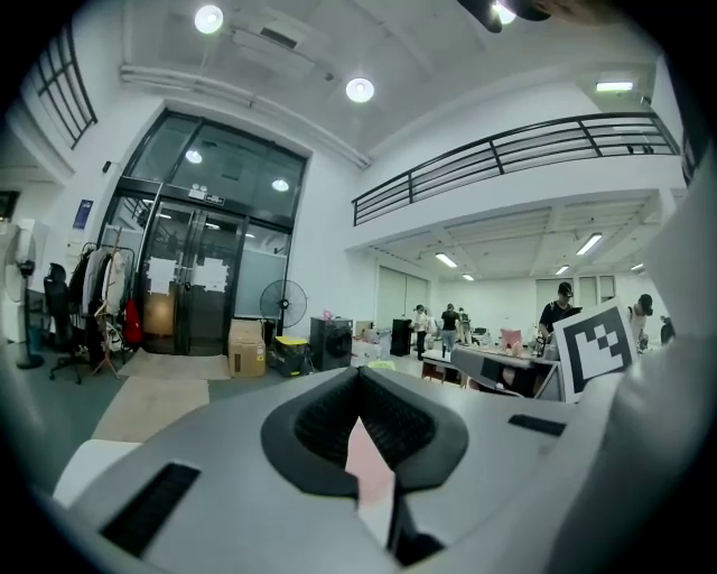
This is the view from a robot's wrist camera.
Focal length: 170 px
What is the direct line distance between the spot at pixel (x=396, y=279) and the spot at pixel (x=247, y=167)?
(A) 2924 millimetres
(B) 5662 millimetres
(B)
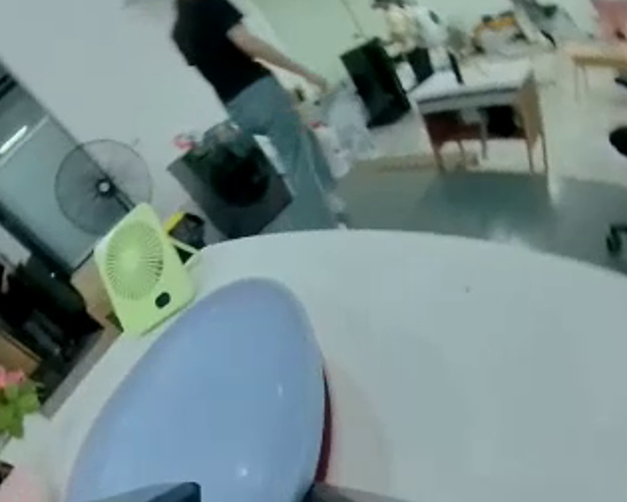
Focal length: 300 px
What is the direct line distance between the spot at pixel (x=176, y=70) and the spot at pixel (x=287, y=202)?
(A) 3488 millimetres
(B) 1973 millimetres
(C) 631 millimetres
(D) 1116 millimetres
(B)
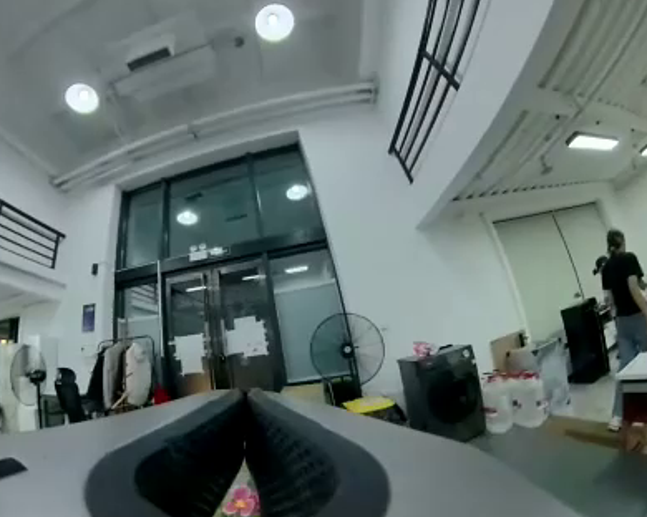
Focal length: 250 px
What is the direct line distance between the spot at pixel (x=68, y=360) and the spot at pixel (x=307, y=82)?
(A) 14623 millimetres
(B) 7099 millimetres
(B)
